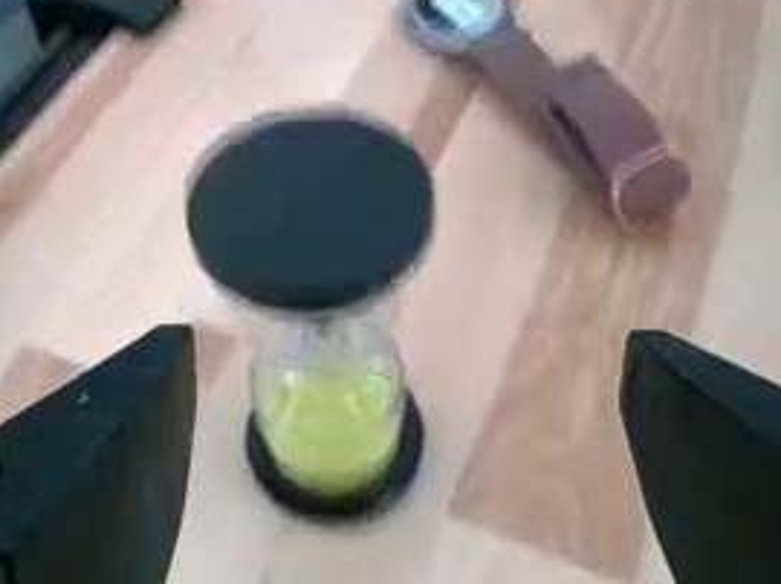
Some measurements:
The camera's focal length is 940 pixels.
the brown strap at column 568, row 99 - width = 2.8 centimeters.
distance camera to the black top cap at column 310, row 189 = 17.6 centimeters.
breadth of the black top cap at column 310, row 189 = 4.5 centimeters.
depth of the brown strap at column 568, row 99 = 29.4 centimeters.
